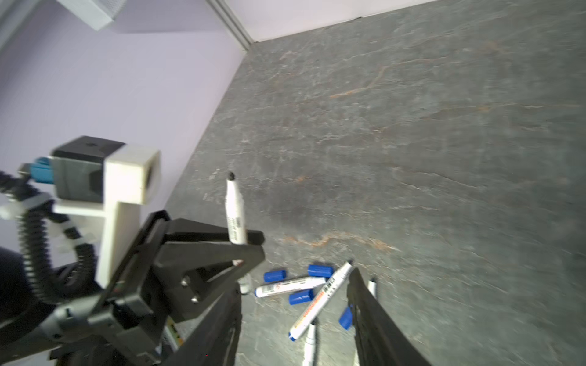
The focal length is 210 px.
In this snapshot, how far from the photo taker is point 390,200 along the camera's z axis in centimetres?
27.9

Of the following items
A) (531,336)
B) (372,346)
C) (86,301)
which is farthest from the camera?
(531,336)

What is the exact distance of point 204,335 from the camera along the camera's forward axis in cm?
6.2

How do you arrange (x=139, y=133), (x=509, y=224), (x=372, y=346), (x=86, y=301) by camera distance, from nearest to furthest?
1. (x=372, y=346)
2. (x=86, y=301)
3. (x=509, y=224)
4. (x=139, y=133)

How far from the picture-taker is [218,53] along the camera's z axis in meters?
0.656

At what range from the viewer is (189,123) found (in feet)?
2.059

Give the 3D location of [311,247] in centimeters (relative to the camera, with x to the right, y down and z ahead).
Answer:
(2.2, 10.2, 31.3)

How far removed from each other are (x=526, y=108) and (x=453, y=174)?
10.4 centimetres

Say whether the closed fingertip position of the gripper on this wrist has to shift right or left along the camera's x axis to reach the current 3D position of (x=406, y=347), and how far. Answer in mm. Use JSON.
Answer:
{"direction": "right", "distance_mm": 33}

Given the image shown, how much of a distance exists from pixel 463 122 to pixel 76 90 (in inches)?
29.06

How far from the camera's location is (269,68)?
0.569m

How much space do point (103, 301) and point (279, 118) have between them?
1.305 ft

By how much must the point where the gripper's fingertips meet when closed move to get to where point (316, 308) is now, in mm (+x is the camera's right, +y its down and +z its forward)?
(26, 110, 172)

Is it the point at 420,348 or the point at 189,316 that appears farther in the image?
the point at 420,348

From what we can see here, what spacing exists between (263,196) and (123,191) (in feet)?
0.924

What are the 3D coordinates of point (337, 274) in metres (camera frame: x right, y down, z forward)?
(0.054, 0.120, 0.268)

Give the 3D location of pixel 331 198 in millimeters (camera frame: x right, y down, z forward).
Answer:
(56, 33, 325)

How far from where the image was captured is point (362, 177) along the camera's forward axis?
31.1 centimetres

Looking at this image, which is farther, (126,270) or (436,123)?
(436,123)

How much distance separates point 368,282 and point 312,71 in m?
0.407

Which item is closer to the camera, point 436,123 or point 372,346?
point 372,346

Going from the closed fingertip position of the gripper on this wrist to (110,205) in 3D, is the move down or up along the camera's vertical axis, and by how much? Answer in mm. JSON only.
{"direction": "up", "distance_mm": 34}

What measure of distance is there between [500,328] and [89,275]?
0.354 meters

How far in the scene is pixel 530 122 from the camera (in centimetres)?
23.2

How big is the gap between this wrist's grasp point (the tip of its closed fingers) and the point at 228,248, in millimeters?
92

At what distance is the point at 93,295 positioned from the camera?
0.501ft

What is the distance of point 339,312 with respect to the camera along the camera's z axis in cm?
26.1
